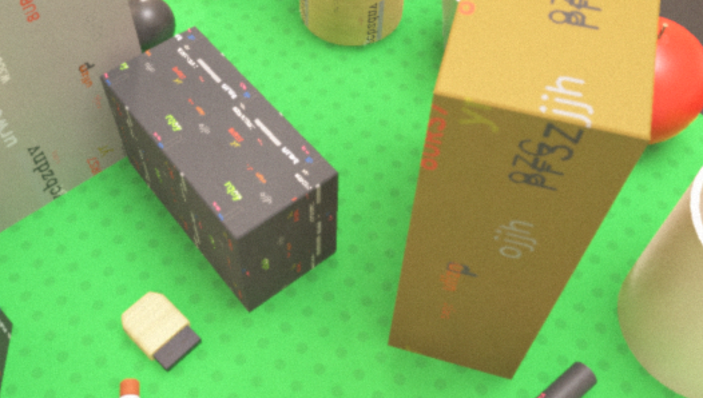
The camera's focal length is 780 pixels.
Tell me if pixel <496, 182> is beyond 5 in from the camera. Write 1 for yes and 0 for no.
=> 1
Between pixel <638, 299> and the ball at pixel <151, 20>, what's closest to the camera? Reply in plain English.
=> Looks like pixel <638, 299>.
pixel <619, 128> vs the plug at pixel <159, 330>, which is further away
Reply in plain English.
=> The plug at pixel <159, 330> is further away.
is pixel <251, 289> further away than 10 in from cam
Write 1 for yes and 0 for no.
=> 1
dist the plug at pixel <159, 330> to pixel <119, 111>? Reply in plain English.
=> I get 4.6 in.
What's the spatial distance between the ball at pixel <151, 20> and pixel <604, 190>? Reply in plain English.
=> I get 13.0 in.
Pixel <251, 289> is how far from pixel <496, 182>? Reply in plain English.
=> Looks like 6.8 in.
